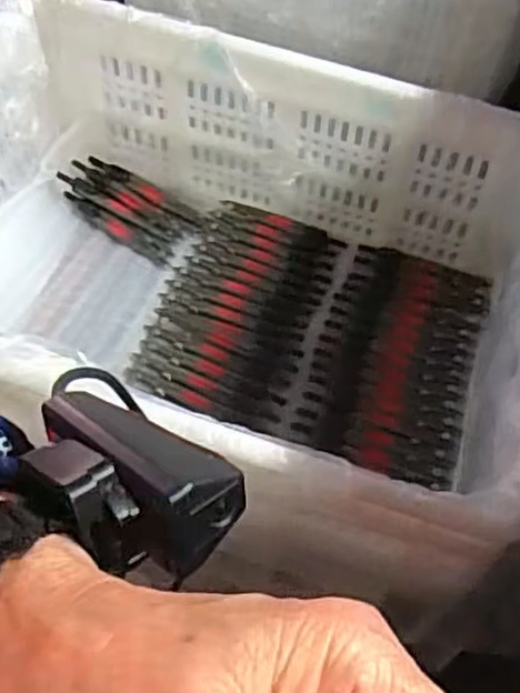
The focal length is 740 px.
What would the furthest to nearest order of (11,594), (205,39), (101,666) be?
1. (205,39)
2. (11,594)
3. (101,666)

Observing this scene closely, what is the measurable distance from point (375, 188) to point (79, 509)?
50.0 cm

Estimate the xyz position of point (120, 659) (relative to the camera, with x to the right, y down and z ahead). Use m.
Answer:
(-0.029, 0.066, 0.165)

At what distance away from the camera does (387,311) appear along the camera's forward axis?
0.66 meters

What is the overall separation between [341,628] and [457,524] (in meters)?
0.22

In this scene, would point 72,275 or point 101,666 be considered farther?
point 72,275

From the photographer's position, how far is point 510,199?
606 mm

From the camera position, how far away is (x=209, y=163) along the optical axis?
27.56 inches

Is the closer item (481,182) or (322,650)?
(322,650)

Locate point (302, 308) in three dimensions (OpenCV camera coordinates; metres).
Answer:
(0.040, -0.036, 0.659)

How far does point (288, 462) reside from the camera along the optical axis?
1.284ft

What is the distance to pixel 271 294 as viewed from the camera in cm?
66.6

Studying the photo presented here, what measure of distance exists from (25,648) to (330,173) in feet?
1.78

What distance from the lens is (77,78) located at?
2.205 ft

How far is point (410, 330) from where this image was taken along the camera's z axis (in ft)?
2.12

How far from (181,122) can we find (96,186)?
4.17 inches

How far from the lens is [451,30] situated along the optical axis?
0.76 metres

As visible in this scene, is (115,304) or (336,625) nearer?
(336,625)

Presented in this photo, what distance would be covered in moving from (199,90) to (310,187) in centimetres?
13.0

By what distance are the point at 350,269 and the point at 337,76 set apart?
18.9cm

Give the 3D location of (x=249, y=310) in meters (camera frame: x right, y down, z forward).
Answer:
(-0.007, -0.033, 0.656)

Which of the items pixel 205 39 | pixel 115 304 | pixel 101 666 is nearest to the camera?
pixel 101 666

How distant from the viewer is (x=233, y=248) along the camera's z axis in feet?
2.29
